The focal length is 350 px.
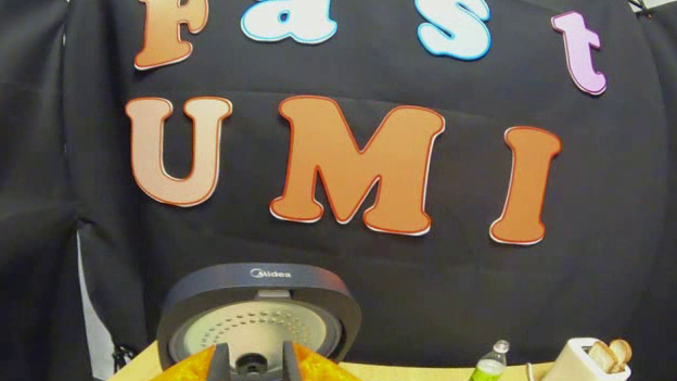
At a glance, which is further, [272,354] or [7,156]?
[7,156]

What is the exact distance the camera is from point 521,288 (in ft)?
2.57

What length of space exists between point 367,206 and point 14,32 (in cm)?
108.6

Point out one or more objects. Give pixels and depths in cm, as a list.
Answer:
- rice cooker [259,332]: 36.0 cm

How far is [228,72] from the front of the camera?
2.513 ft

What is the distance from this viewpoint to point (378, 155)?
76.4cm

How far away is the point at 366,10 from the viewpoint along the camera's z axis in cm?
74.5

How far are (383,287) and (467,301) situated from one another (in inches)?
8.87

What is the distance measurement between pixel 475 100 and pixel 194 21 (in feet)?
2.41

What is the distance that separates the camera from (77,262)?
0.85 metres

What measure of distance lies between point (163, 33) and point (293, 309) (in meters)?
0.86

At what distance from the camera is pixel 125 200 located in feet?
2.95

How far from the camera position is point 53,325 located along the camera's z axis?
71.7 cm

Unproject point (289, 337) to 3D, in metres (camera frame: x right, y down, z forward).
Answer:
(-0.050, 0.195, 0.373)

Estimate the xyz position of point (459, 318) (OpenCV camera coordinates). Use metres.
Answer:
(0.326, 0.356, 0.799)

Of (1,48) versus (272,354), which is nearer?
(272,354)

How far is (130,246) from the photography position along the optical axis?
93.7cm

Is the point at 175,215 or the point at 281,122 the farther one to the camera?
the point at 175,215
